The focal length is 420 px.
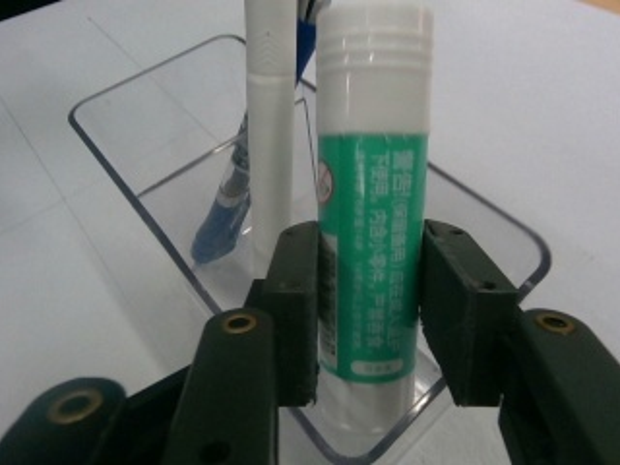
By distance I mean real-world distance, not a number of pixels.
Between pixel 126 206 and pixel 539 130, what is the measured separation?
24.6 centimetres

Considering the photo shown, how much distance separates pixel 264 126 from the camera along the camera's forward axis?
11.0cm

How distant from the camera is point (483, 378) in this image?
2.95 inches

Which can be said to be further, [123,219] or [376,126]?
[123,219]

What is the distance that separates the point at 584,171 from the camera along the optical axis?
0.737ft

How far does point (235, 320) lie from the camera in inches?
2.84

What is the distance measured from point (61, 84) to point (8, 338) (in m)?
0.202

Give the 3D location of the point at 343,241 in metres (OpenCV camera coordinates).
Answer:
(0.007, 0.002, 0.092)

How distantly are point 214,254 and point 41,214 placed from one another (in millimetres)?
119

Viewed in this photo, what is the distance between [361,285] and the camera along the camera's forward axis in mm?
92

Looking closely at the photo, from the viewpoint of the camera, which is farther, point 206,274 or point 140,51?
point 140,51

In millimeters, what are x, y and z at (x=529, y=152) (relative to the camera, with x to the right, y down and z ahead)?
(128, -47, 237)

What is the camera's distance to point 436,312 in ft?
0.288

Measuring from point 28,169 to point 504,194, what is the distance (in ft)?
0.931

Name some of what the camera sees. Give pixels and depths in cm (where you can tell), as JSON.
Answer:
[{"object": "white pen", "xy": [268, 126], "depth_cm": 11.0}, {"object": "glue stick", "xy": [371, 194], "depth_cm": 8.7}, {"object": "clear organizer", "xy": [117, 126]}, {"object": "blue pen", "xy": [223, 208], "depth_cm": 17.1}]

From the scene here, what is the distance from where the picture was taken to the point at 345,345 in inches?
3.78

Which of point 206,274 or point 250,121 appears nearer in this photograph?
point 250,121

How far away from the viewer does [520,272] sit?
194 millimetres
